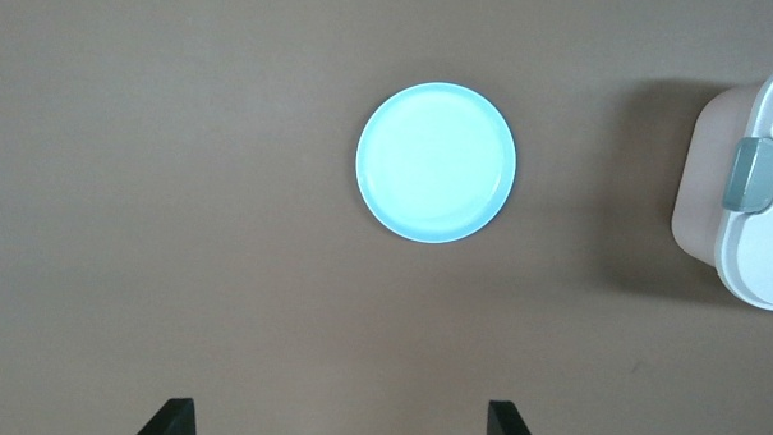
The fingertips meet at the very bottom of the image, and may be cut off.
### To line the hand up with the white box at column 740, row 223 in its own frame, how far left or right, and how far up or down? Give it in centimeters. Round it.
right 34; up 5

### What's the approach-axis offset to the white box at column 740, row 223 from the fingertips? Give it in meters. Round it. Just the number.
0.28

